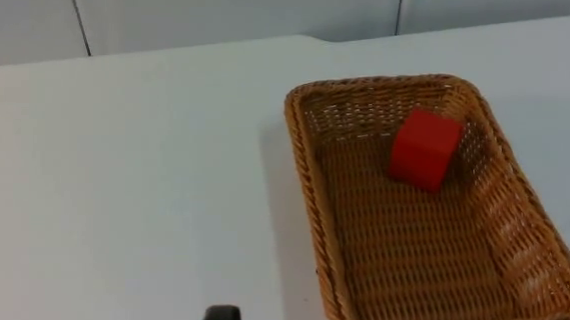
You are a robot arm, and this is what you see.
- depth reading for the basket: 516 millimetres
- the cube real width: 49 millimetres
